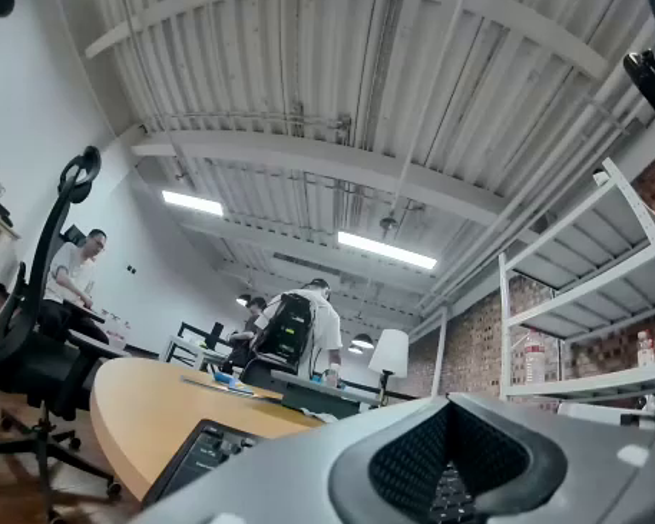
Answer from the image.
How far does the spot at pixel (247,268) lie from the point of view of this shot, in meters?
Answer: Roughly 4.790 m.
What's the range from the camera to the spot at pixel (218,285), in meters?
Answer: Roughly 5.006 m.
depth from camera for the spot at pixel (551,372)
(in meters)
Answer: Roughly 0.966 m.
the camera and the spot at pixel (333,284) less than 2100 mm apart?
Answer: No.
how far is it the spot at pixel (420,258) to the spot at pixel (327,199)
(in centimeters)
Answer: Roughly 136.0 cm.
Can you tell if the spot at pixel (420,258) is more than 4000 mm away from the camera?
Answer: No.
